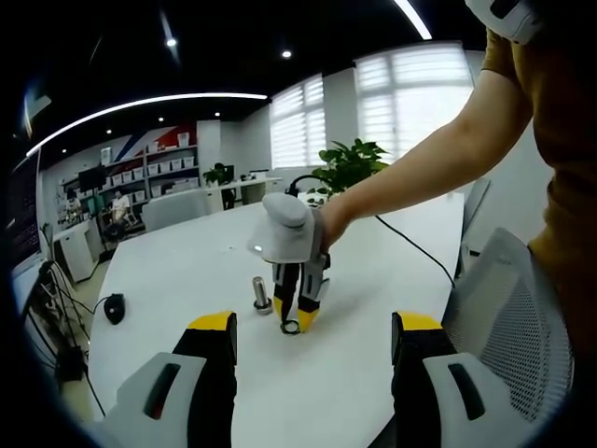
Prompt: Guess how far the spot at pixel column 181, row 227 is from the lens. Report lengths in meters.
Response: I'd say 0.864 meters.

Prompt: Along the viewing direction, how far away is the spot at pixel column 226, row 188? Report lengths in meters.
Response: Its depth is about 2.420 meters.

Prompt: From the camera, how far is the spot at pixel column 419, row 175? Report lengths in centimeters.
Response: I'd say 21.9 centimeters.

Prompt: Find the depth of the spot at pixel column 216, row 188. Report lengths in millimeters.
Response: The camera is 2339 millimeters from the spot at pixel column 216, row 188.

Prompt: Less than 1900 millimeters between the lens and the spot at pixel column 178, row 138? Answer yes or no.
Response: no

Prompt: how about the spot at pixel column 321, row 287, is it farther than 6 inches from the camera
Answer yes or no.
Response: yes

